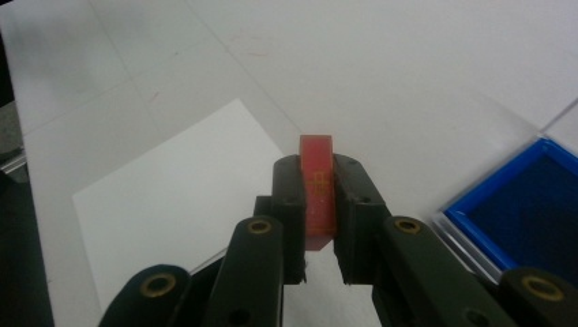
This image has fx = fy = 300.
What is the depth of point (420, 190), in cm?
19.0
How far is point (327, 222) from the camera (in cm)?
8.9
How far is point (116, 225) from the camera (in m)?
0.208
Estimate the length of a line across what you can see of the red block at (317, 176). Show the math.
Physical size ≈ 3.8 cm
Edge pixels: (315, 136), (322, 247)
Size in pixels = √((322 − 315)² + (247 − 136)²) = 111 px
